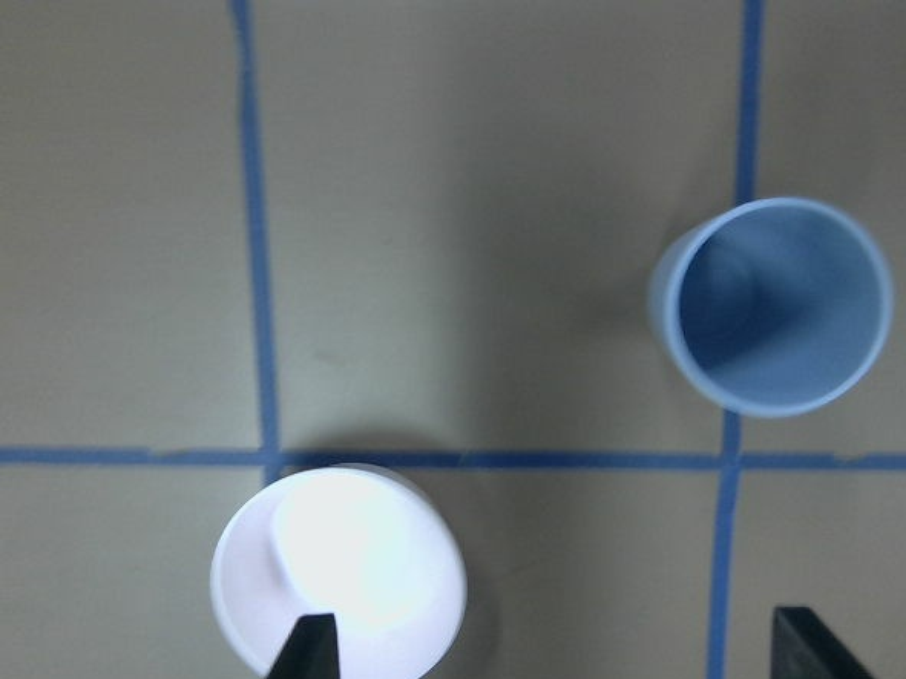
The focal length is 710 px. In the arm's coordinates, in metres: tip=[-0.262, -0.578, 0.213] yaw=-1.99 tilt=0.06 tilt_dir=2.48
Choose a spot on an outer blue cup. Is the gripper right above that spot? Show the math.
Outer blue cup: pixel (771, 298)
Going straight down, the gripper lands at: (525, 414)
Offset right in the picture ~ 0.118 m
Offset up in the picture ~ 0.060 m
Picture right, in the arm's axes = (cos(yaw), sin(yaw)) = (cos(-1.99), sin(-1.99)) = (-0.407, -0.913)
Picture up, in the arm's axes = (-sin(yaw), cos(yaw)) = (0.913, -0.407)
Move = offset right * picture right + offset up * picture up = 0.118 * (-0.407, -0.913) + 0.060 * (0.913, -0.407) = (0.007, -0.132) m
Target = tip + move = (-0.262, -0.578) + (0.007, -0.132) = (-0.255, -0.710) m
Length of the move = sqrt(0.007**2 + (-0.132)**2) = 0.132 m
Lined up (within 0.02 m)? 0.132 >= 0.02, so no
